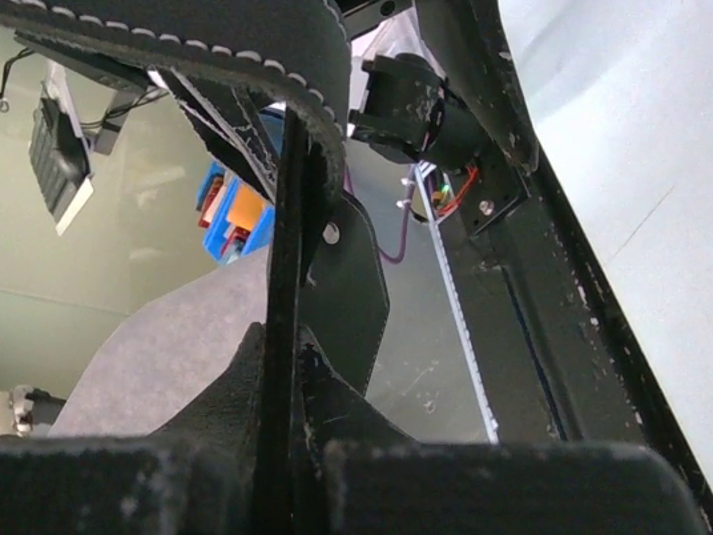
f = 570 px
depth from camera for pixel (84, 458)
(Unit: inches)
It's about 1.3 inches away.
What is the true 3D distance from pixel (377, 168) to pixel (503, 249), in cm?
My estimate is 26.3 centimetres.
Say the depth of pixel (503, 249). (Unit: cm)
Looks like 55.0 centimetres.
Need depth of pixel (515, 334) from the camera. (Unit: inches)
Its depth is about 20.3 inches.
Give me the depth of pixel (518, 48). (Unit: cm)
I'd estimate 60.1 centimetres.
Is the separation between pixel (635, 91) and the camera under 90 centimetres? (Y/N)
Y
